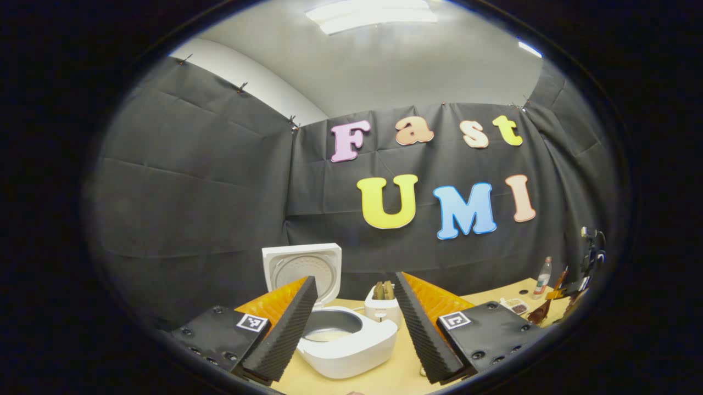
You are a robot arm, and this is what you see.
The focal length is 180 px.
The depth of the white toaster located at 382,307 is 17 inches.
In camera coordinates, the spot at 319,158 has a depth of 48 inches.
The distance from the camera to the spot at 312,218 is 43 inches.
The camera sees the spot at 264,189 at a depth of 41 inches.
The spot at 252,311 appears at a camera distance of 3 inches.
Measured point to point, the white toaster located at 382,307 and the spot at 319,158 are 44 inches apart.
